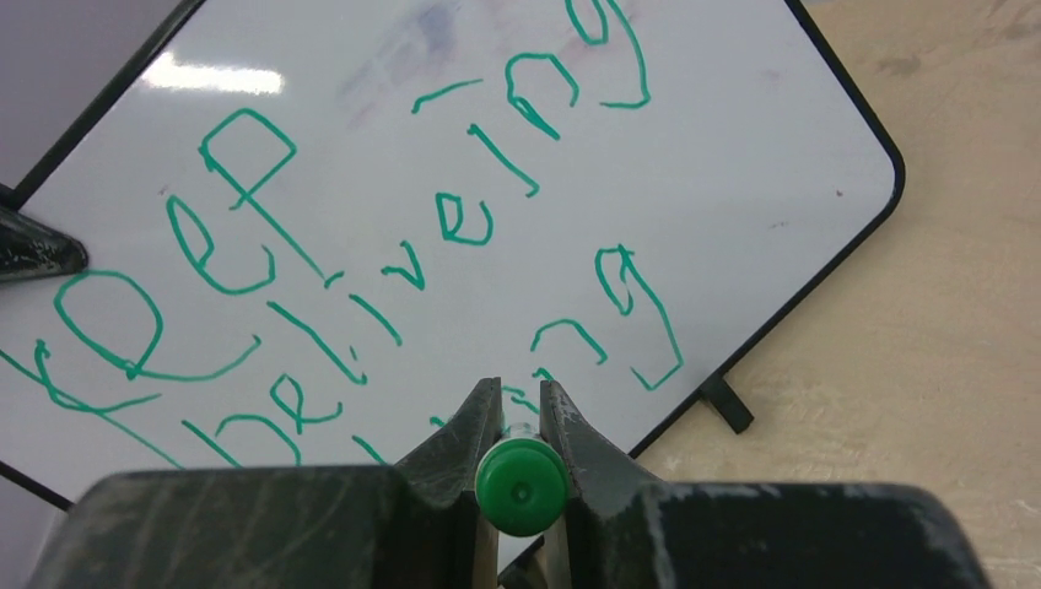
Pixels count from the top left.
Set the gripper width for the green marker: how wide is it?
13 mm

Guess how far the whiteboard at (403, 196) is from the lens.
260 mm

